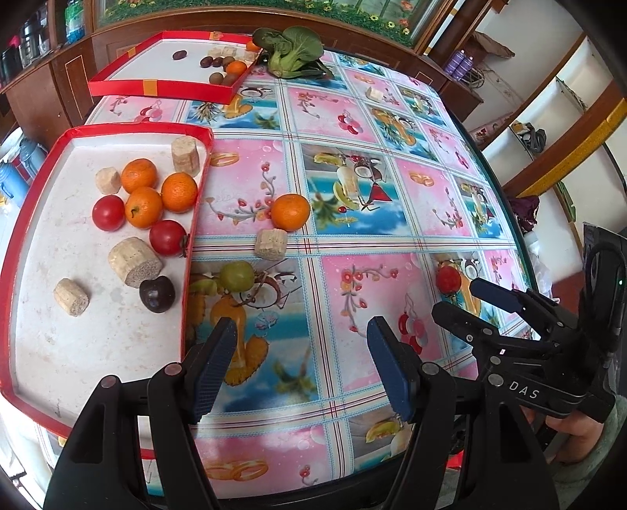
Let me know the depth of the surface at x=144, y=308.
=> Close to 0.160m.
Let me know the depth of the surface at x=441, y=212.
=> Close to 0.309m.
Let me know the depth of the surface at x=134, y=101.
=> Close to 0.235m.
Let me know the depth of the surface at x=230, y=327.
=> Close to 0.108m.
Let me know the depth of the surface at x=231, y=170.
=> Close to 0.237m.
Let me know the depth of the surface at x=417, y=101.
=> Close to 0.460m.
